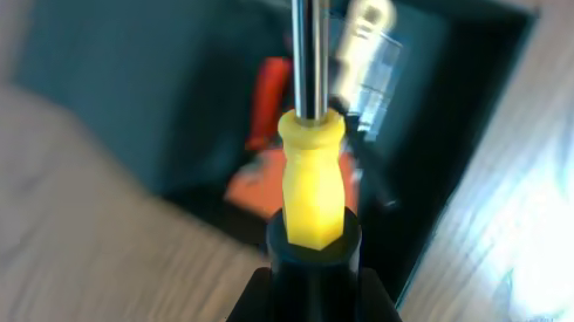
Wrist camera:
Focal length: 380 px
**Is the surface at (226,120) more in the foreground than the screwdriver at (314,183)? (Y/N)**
N

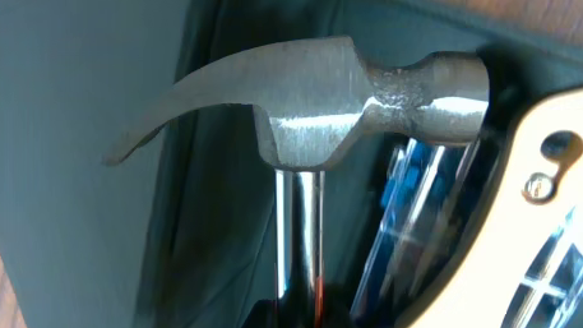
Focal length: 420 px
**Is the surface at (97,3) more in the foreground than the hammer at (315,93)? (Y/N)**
N

